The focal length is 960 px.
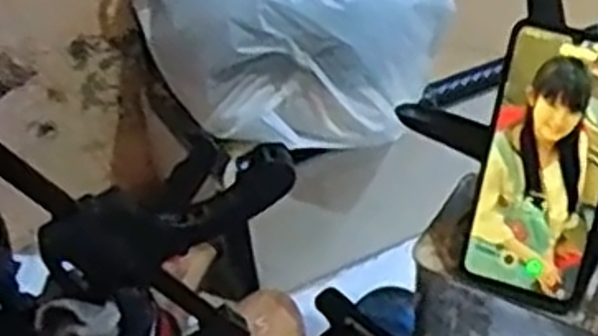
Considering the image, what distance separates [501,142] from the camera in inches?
22.50

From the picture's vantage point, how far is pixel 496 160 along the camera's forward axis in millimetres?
574

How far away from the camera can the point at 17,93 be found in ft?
2.845

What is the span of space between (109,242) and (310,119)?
0.218m

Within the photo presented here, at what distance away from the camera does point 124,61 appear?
34.81 inches

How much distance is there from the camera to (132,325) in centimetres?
70.1

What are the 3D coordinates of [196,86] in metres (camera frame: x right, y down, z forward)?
(-0.082, -0.066, 0.816)

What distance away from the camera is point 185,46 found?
78.7 centimetres

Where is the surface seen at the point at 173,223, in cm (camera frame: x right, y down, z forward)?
(-8.4, 3.8, 66.8)

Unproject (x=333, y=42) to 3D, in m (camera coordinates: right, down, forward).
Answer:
(0.028, -0.098, 0.764)

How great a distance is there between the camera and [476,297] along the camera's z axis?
0.602 metres

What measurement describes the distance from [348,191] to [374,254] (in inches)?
3.16

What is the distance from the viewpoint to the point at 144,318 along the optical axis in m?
0.703

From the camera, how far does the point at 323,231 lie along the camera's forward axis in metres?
0.898

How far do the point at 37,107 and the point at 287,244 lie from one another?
0.810 feet

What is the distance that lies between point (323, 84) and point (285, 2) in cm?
7.3
